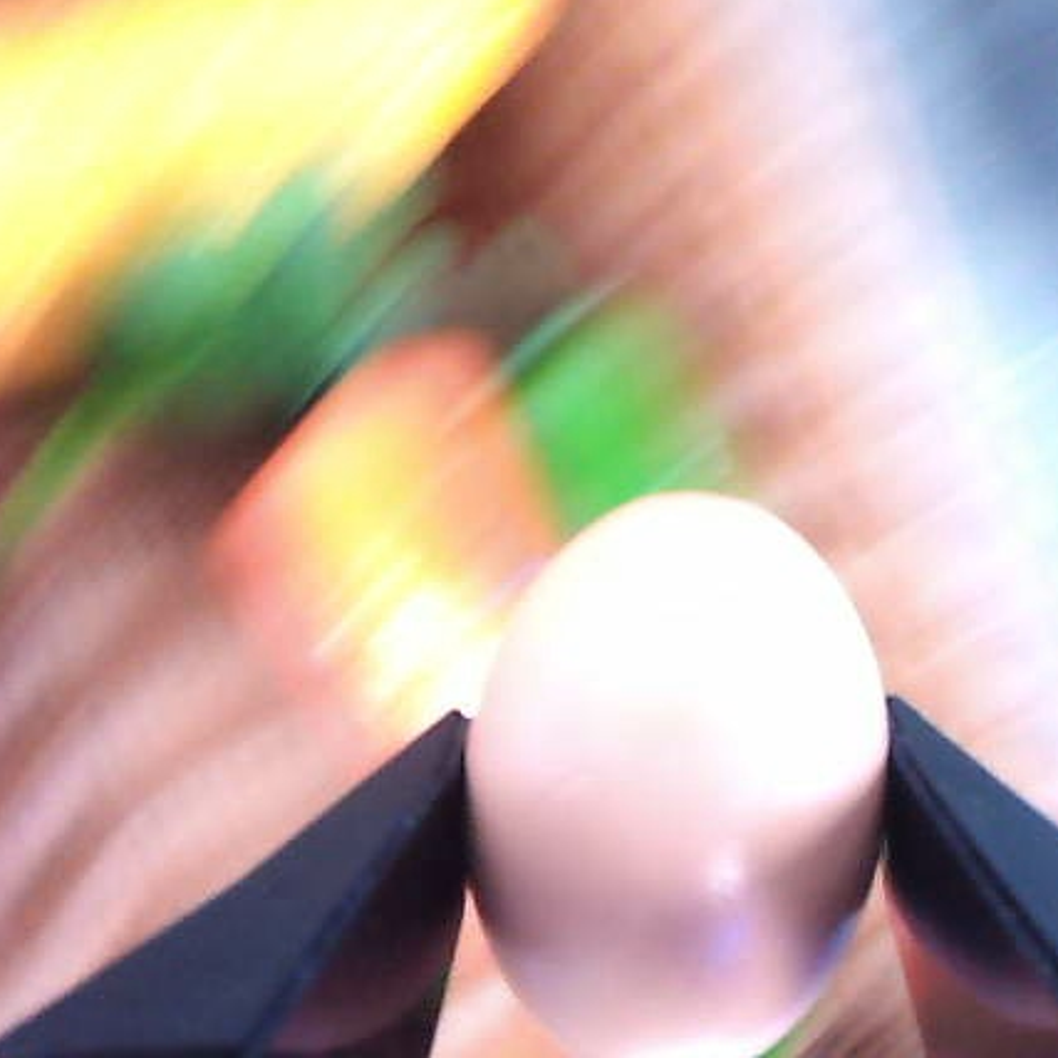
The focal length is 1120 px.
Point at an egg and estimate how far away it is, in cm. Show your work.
Position in the image: (677, 737)
Endpoints: (469, 775), (880, 775)
Apparent size = 880 - 469 = 411 px
Actual size ~ 3.8 cm
Distance = focal length * actual size / apparent size = 1120 * 3.8 / 411 = 10.4 cm
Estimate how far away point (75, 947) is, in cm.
21.2
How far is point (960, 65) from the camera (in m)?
0.271
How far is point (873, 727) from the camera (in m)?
0.107
